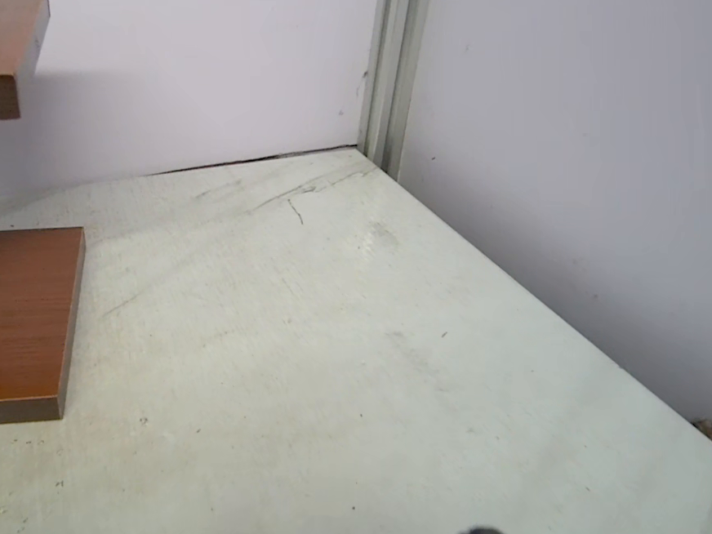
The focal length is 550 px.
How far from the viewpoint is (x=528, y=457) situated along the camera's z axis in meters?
0.293

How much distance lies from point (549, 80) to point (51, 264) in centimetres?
34.4

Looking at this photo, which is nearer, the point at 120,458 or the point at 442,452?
the point at 120,458

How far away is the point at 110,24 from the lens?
1.295ft

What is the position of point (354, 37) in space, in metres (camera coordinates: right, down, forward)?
(-0.005, -0.198, 0.525)

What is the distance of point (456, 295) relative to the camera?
0.394m

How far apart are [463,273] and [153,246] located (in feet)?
0.711

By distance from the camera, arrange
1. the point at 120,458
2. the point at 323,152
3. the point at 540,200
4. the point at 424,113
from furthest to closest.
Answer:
the point at 323,152 > the point at 424,113 > the point at 540,200 > the point at 120,458

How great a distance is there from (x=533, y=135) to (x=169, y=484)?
1.056 feet

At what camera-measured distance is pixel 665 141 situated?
0.355 m

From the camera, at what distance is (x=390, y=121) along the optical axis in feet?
1.821

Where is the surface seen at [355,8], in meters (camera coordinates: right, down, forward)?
(-0.004, -0.217, 0.511)

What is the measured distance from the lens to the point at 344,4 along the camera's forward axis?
0.505 metres

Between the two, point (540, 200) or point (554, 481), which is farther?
point (540, 200)

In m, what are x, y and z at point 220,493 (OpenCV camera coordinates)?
(-0.060, 0.093, 0.237)

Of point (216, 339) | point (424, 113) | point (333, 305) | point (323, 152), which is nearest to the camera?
point (216, 339)

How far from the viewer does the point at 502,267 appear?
1.501 ft

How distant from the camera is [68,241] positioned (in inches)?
13.32

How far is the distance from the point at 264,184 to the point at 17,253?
0.227 metres

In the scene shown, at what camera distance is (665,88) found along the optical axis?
352 millimetres

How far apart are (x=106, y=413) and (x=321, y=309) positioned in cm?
14.8

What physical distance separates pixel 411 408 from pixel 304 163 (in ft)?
0.948

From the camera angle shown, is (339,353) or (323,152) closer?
(339,353)
